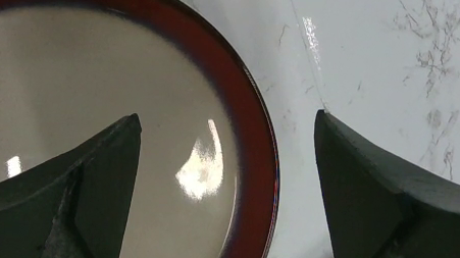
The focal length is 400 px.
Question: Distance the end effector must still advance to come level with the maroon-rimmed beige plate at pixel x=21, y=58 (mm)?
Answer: 34 mm

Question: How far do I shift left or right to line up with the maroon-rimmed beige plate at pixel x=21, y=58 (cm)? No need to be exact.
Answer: Left by 9 cm

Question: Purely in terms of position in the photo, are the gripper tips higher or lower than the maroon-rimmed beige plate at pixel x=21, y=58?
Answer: Lower

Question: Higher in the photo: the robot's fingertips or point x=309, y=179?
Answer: The robot's fingertips

